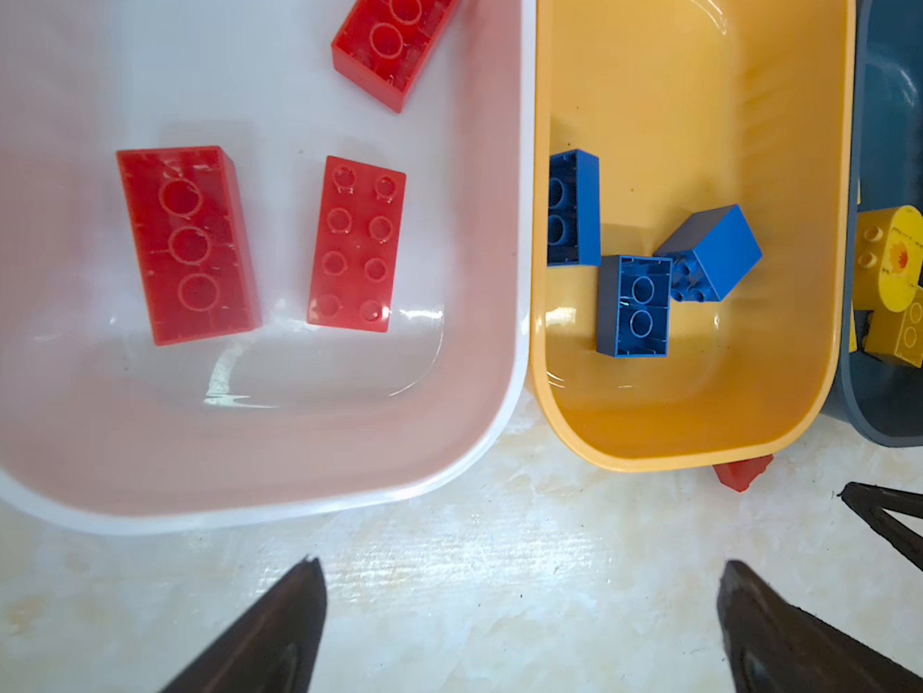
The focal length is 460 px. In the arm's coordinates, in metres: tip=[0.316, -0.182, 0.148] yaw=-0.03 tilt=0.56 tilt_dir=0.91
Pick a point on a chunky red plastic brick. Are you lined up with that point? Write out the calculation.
Chunky red plastic brick: at (183, 202)
Going straight down, the gripper lands at: (445, 469)
Gap right in the image ≈ -0.087 m
Gap up in the image ≈ 0.088 m
Image right, in the arm's axes = (cos(yaw), sin(yaw)) = (cos(-0.03), sin(-0.03)) = (1.000, -0.030)
Image up, in the arm's axes = (-sin(yaw), cos(yaw)) = (0.030, 1.000)
Move = gap right * image right + gap up * image up = -0.087 * (1.000, -0.030) + 0.088 * (0.030, 1.000) = (-0.084, 0.091) m
New position = tip + move = (0.316, -0.182) + (-0.084, 0.091) = (0.232, -0.091) m
Length of the move = sqrt((-0.084)^2 + 0.091^2) = 0.124 m
Lined up (within 0.02 m)? 0.124 >= 0.02, so no
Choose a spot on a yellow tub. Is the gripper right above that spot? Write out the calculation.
Yellow tub: at (697, 13)
Going straight down, the gripper lands at: (445, 469)
Gap right in the image ≈ 0.156 m
Gap up in the image ≈ 0.209 m
Image right, in the arm's axes = (cos(yaw), sin(yaw)) = (cos(-0.03), sin(-0.03)) = (1.000, -0.030)
Image up, in the arm's axes = (-sin(yaw), cos(yaw)) = (0.030, 1.000)
Move = gap right * image right + gap up * image up = 0.156 * (1.000, -0.030) + 0.209 * (0.030, 1.000) = (0.162, 0.204) m
New position = tip + move = (0.316, -0.182) + (0.162, 0.204) = (0.478, 0.022) m
Length of the move = sqrt(0.162^2 + 0.204^2) = 0.260 m
Lined up (within 0.02 m)? 0.260 >= 0.02, so no
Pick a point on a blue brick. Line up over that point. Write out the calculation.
Blue brick: at (633, 277)
Going straight down, the gripper lands at: (445, 469)
Gap right in the image ≈ 0.105 m
Gap up in the image ≈ 0.067 m
Image right, in the arm's axes = (cos(yaw), sin(yaw)) = (cos(-0.03), sin(-0.03)) = (1.000, -0.030)
Image up, in the arm's axes = (-sin(yaw), cos(yaw)) = (0.030, 1.000)
Move = gap right * image right + gap up * image up = 0.105 * (1.000, -0.030) + 0.067 * (0.030, 1.000) = (0.107, 0.064) m
New position = tip + move = (0.316, -0.182) + (0.107, 0.064) = (0.423, -0.118) m
Length of the move = sqrt(0.107^2 + 0.064^2) = 0.125 m
Lined up to begin with (within 0.02 m)? 0.125 >= 0.02, so no
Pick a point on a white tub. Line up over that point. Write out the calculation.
White tub: at (97, 33)
Going straight down, the gripper lands at: (445, 469)
Gap right in the image ≈ -0.117 m
Gap up in the image ≈ 0.148 m
Image right, in the arm's axes = (cos(yaw), sin(yaw)) = (cos(-0.03), sin(-0.03)) = (1.000, -0.030)
Image up, in the arm's axes = (-sin(yaw), cos(yaw)) = (0.030, 1.000)
Move = gap right * image right + gap up * image up = -0.117 * (1.000, -0.030) + 0.148 * (0.030, 1.000) = (-0.113, 0.152) m
New position = tip + move = (0.316, -0.182) + (-0.113, 0.152) = (0.203, -0.030) m
Length of the move = sqrt((-0.113)^2 + 0.152^2) = 0.189 m
Lined up to begin with (within 0.02 m)? 0.189 >= 0.02, so no
